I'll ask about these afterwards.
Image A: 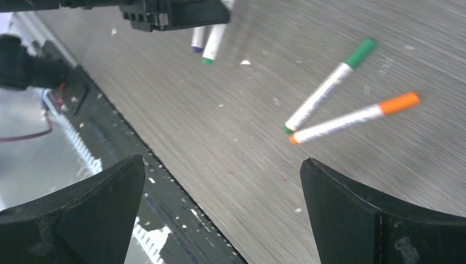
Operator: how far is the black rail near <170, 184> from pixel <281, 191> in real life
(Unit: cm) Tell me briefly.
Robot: Estimated: 17.3 cm.
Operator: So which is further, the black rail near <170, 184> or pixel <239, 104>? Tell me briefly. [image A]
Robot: The black rail near <170, 184>, by depth.
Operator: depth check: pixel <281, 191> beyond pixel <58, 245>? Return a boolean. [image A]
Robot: True
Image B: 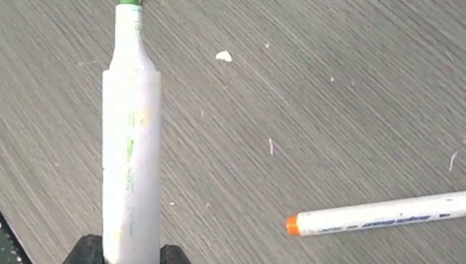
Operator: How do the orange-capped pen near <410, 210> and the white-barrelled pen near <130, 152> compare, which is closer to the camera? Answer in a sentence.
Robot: The white-barrelled pen is closer.
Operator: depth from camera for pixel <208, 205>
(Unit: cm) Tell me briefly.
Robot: Depth: 34.9 cm.
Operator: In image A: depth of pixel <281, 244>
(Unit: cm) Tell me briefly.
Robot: Around 31.7 cm.
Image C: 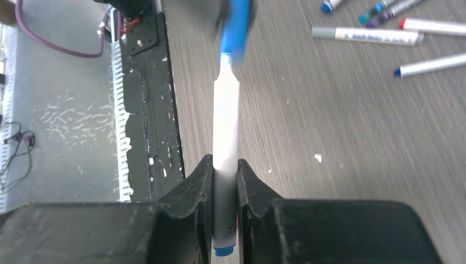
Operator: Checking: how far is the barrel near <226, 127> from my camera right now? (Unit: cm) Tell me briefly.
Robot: 11.2 cm.
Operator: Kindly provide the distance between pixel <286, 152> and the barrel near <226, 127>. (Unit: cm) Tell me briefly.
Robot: About 21.0 cm.
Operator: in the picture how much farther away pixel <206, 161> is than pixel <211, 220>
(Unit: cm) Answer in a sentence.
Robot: Pixel <206, 161> sits 2.1 cm further back.
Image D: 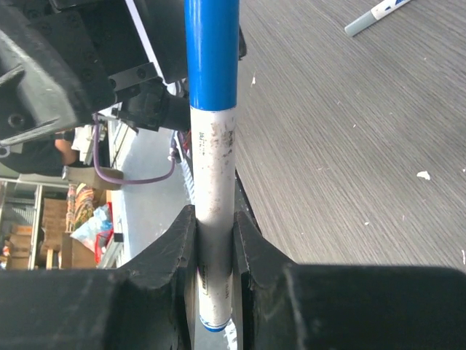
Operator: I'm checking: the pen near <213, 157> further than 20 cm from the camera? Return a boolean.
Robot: False
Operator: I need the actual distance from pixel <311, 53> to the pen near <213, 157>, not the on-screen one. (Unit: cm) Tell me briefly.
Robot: approx 32.2 cm
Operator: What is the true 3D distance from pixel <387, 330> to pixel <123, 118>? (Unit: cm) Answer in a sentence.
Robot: It's about 52.1 cm.
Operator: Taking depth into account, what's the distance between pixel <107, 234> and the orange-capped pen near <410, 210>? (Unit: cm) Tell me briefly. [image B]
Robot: Approximately 22.5 cm.
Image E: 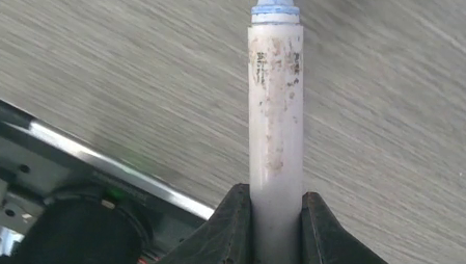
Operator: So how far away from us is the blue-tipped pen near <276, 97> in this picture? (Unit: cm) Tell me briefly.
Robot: Looks like 11.5 cm.
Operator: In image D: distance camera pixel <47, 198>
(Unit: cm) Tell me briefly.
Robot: About 402.5 cm.
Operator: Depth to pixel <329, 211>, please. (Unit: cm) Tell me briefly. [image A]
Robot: 10.8 cm or so.
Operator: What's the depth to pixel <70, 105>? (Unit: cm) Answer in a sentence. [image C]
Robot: It's about 49.6 cm away.
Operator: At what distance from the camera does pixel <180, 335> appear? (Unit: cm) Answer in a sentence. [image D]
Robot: I'd estimate 6.8 cm.
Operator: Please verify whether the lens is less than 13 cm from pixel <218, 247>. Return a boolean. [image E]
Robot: True
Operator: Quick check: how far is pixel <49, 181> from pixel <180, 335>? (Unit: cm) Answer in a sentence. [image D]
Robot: It comes to 468.1 cm.
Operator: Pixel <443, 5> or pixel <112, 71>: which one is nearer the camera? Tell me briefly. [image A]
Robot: pixel <443, 5>
